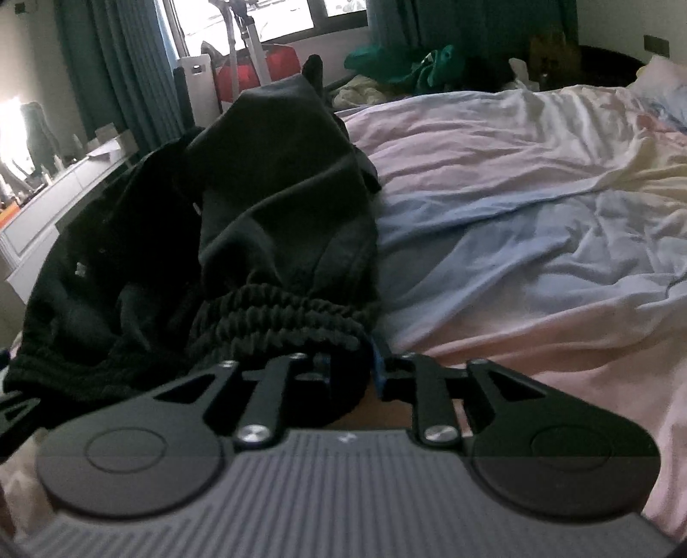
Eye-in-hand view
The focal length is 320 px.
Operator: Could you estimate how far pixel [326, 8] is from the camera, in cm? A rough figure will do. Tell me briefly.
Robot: The depth of pixel [326, 8] is 137 centimeters.
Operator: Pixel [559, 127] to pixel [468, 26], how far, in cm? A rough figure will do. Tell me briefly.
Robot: Pixel [468, 26] lies at a distance from pixel [559, 127] of about 127 centimeters.
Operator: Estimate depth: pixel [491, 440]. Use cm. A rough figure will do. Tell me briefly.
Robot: From the lens, pixel [491, 440] is about 5 centimeters away.
